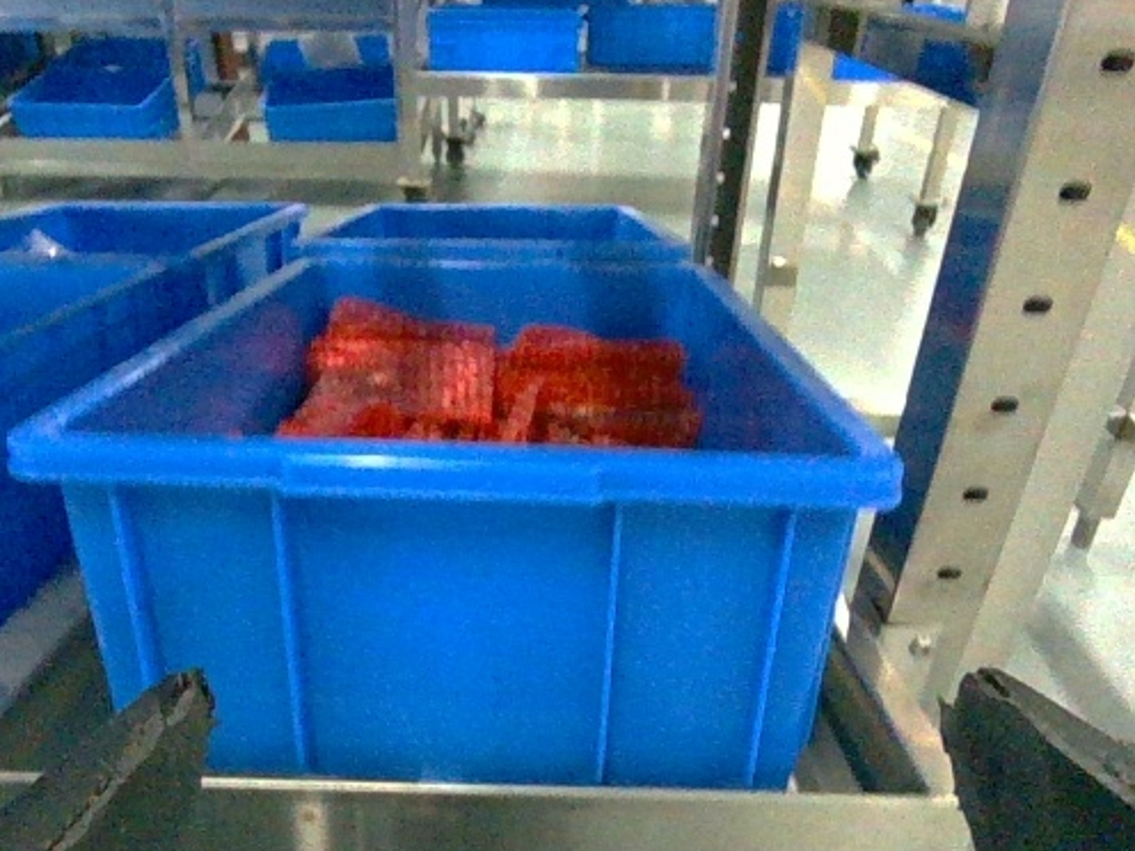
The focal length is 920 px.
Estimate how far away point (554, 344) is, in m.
0.712
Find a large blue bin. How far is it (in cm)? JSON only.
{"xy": [232, 243], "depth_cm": 91.1}
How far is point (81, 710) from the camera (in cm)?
49.1
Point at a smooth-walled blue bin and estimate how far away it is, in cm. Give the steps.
Position in the image: (406, 609)
Endpoints: (70, 516), (853, 527)
Size in the image = √((853 - 70)² + (527 - 516)²) = 783 px
Physical size ≈ 31.4 cm
Depth = focal length × physical size / size in the image = 920 × 31.4 / 783 = 36.9 cm
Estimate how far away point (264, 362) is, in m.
0.649
